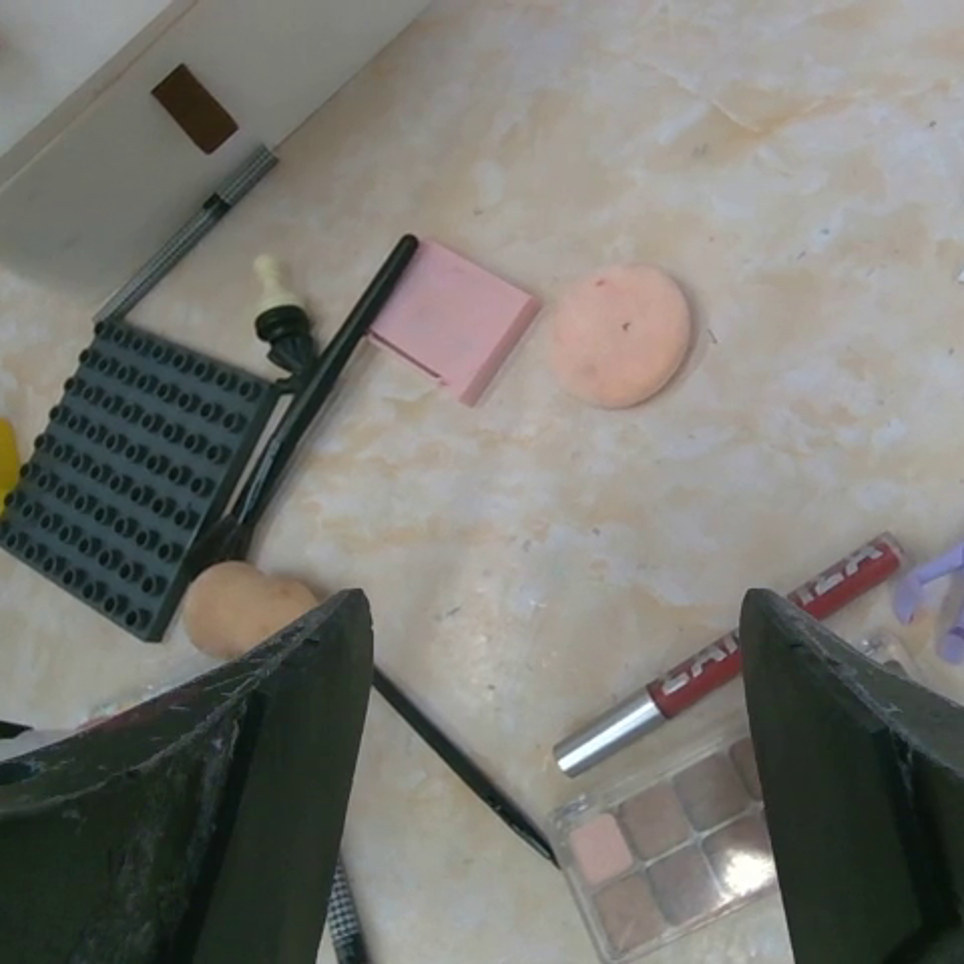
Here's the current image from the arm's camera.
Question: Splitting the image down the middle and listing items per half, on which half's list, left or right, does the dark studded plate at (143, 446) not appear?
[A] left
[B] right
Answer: B

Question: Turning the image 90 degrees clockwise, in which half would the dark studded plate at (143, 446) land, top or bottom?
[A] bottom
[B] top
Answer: B

